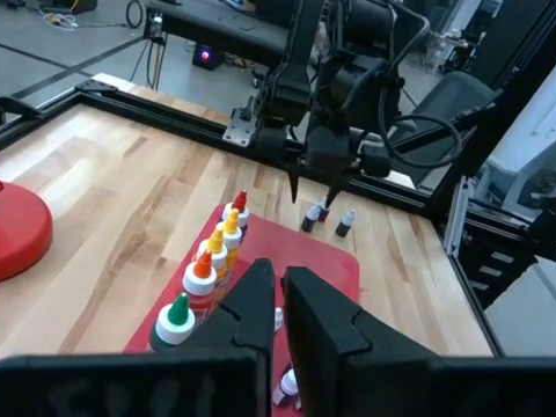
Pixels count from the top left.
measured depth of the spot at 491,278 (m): 0.823
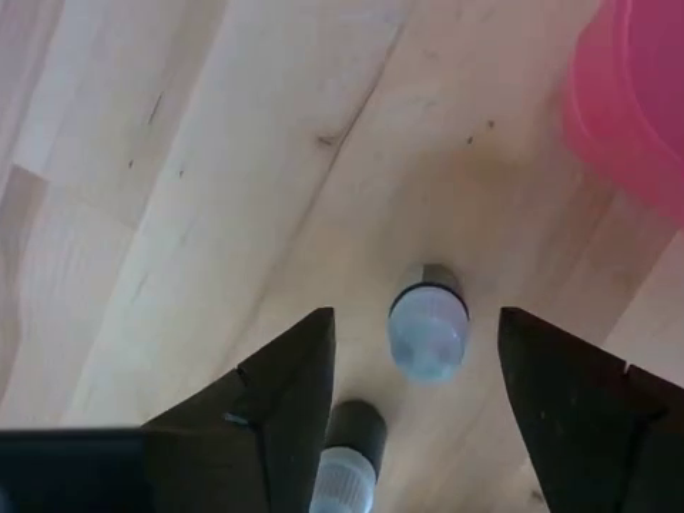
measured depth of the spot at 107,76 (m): 0.138
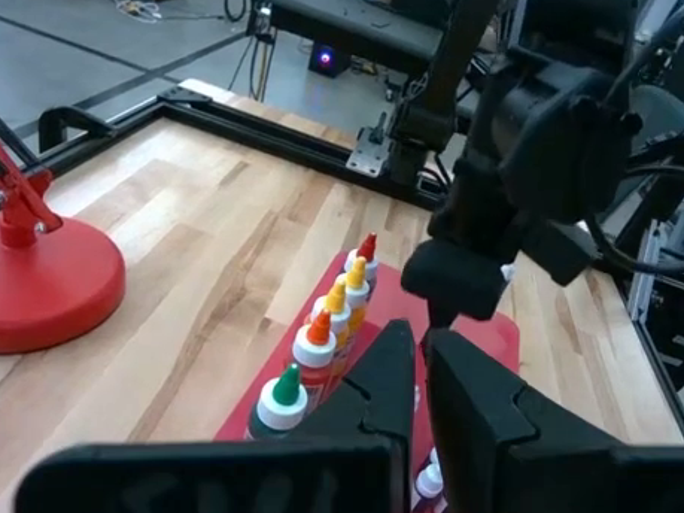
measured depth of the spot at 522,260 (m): 0.680
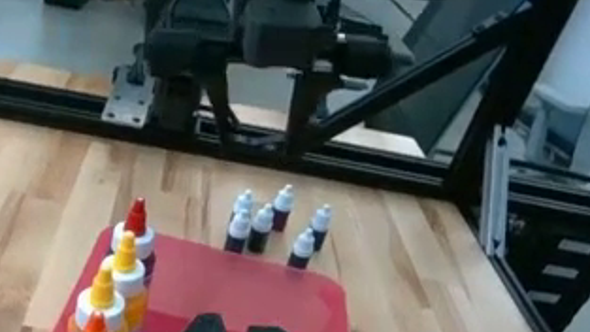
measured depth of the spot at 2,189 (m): 0.554
